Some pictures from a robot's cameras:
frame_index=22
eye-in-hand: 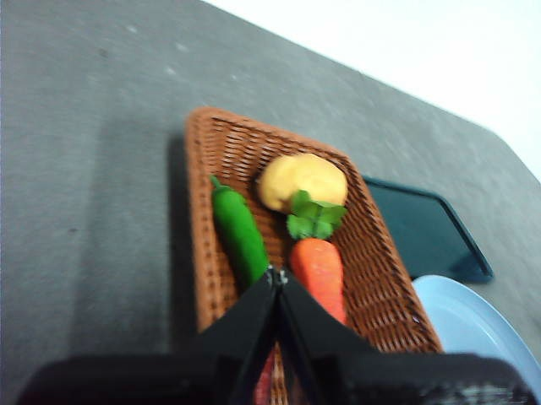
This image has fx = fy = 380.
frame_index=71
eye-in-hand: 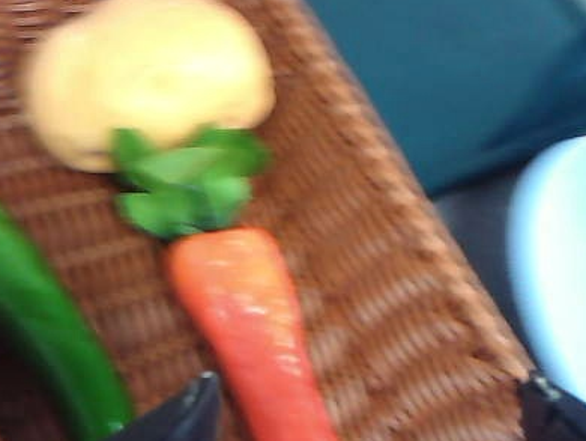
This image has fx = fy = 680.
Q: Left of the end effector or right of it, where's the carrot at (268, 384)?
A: Left
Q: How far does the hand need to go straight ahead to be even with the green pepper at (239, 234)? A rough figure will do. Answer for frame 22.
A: Approximately 16 centimetres
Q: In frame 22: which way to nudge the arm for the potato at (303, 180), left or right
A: Right
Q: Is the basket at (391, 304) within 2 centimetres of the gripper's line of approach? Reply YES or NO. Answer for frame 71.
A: NO
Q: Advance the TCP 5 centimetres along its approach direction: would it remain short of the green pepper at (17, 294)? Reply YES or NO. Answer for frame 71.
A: YES
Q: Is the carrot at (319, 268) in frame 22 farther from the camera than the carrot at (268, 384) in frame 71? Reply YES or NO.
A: YES
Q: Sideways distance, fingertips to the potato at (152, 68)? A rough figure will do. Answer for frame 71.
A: Left by 8 centimetres
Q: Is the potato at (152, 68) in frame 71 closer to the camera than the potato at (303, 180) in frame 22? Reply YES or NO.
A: YES
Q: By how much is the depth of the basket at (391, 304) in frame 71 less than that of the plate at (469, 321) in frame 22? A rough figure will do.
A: 17 centimetres
